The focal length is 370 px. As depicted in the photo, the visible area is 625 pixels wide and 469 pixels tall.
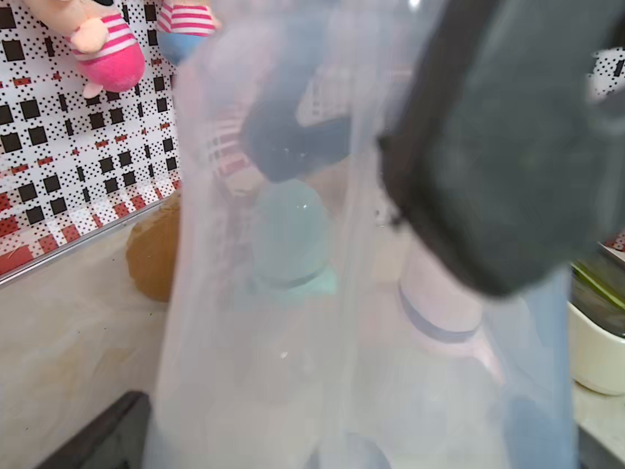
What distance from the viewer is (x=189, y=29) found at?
51.8 centimetres

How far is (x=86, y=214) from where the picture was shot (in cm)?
59.7

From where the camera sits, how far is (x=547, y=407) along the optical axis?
0.288 feet

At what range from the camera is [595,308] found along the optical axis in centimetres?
35.1

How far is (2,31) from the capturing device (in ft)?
1.414

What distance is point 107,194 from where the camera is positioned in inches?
24.26

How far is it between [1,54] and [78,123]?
0.115m

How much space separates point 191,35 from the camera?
0.522 m

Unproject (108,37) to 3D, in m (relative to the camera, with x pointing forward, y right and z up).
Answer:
(0.416, -0.231, 0.210)

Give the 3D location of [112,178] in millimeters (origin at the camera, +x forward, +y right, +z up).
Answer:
(613, -323, 87)

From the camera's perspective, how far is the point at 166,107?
646 millimetres

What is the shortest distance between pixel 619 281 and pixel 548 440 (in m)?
0.407

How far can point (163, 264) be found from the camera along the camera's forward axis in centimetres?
41.3

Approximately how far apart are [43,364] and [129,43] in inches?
13.27

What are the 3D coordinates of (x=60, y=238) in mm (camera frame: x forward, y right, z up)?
(572, -373, -4)

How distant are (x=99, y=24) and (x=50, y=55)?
12.5 cm

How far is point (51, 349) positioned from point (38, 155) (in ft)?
0.862
